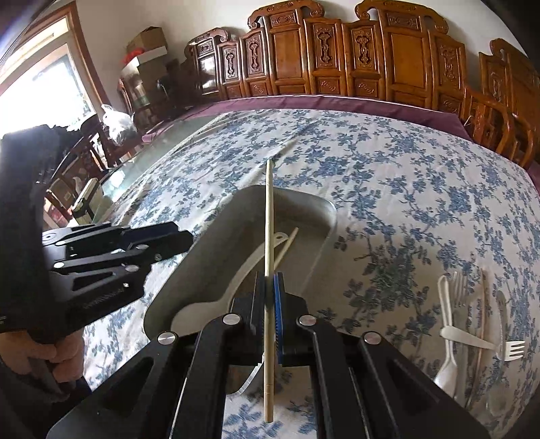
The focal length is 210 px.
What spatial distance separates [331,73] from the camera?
2.921ft

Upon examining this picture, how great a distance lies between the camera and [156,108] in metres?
1.359

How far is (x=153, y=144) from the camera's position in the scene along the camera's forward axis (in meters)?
0.695

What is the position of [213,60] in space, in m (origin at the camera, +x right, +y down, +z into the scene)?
(-0.432, -1.307, 1.187)

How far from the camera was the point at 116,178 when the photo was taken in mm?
593

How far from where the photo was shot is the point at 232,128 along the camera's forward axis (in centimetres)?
55.4

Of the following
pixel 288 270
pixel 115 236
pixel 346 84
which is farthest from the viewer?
pixel 346 84

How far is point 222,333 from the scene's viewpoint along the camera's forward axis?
7.0 centimetres

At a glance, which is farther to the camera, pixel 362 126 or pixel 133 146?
pixel 133 146

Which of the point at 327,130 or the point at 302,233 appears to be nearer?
the point at 302,233

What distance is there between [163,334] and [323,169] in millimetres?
328

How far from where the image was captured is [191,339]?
0.240 feet

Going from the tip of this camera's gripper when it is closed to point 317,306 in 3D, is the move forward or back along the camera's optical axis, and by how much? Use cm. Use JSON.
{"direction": "forward", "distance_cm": 6.4}

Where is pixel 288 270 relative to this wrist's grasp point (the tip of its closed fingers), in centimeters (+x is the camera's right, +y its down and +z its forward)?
(2.1, 1.0, 9.7)

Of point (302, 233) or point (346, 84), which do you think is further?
point (346, 84)

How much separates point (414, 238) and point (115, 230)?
12.41 inches

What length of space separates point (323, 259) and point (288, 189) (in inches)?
3.47

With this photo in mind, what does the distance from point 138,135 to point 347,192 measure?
1.808 metres

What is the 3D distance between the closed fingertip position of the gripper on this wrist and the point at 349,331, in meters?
0.105

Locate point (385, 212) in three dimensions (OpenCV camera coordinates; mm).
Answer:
(156, -21, 246)

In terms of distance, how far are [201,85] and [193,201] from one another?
162.1 centimetres

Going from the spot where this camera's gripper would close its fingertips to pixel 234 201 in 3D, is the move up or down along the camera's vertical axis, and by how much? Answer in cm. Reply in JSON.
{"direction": "up", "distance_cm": 6.8}

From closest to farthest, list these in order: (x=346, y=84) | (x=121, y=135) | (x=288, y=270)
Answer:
(x=288, y=270) < (x=346, y=84) < (x=121, y=135)

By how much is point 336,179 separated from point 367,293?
0.187 metres

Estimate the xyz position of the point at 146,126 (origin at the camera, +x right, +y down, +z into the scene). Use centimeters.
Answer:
(-100.2, -83.2, 134.8)

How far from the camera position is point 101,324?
0.219 meters

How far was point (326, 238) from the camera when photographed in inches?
9.35
